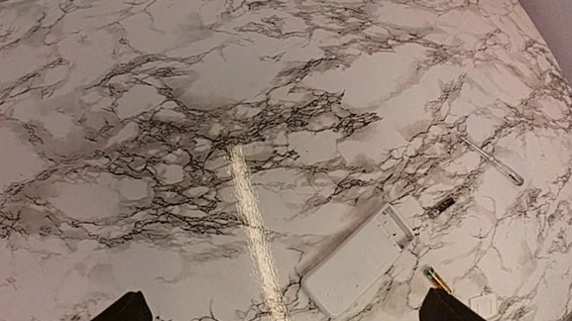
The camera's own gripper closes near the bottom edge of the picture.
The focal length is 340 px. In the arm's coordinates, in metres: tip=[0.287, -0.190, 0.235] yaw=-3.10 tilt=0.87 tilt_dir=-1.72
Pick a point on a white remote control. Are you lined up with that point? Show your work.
White remote control: at (338, 281)
Going straight down, the gripper lands at: (237, 294)
Gap right in the picture ≈ 0.095 m
Gap up in the picture ≈ 0.010 m
Picture right, in the arm's axes = (cos(yaw), sin(yaw)) = (cos(-3.10), sin(-3.10)) = (-0.999, -0.042)
Picture up, in the arm's axes = (-sin(yaw), cos(yaw)) = (0.042, -0.999)
Move = gap right × picture right + gap up × picture up = 0.095 × (-0.999, -0.042) + 0.010 × (0.042, -0.999) = (-0.094, -0.014) m
New position = tip + move = (0.287, -0.190) + (-0.094, -0.014) = (0.193, -0.204) m
Distance to move = √((-0.094)² + (-0.014)²) = 0.095 m
Lined up (within 0.02 m)? 0.095 ≥ 0.02, so no
